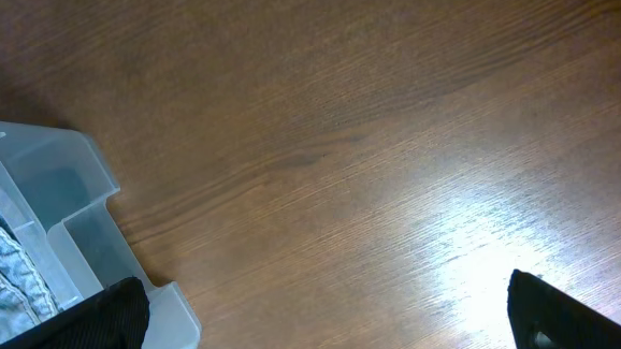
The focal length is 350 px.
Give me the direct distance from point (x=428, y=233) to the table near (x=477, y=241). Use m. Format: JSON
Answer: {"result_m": 0.052}
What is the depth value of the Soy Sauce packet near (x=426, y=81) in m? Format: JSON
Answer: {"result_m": null}
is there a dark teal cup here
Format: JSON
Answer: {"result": false}
